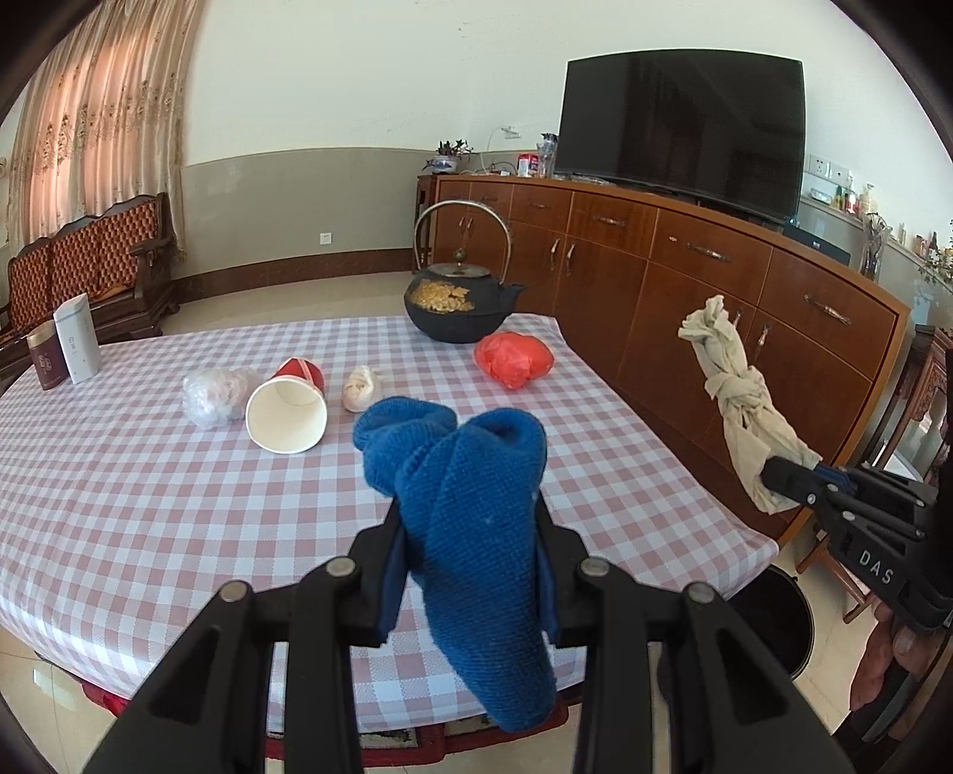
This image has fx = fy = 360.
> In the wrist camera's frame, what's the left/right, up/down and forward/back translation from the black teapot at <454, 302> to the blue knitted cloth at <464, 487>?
1.3 centimeters to the right, then 14.8 centimeters down, then 34.6 centimeters back
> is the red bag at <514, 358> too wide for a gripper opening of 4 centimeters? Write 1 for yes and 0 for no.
1
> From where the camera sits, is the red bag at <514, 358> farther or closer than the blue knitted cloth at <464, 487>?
farther
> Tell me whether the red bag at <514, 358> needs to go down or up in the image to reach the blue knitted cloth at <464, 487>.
down
